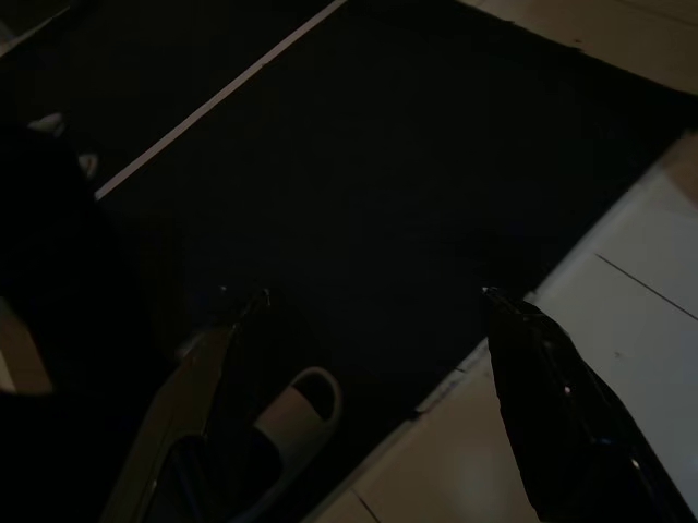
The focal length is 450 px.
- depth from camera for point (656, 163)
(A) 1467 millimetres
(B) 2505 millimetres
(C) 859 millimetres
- C
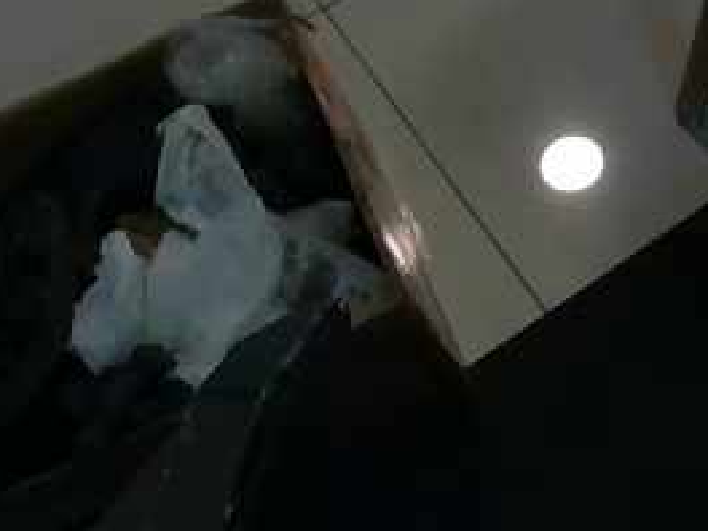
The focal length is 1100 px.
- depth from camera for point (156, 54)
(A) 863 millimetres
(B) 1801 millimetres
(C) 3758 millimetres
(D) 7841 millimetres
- A
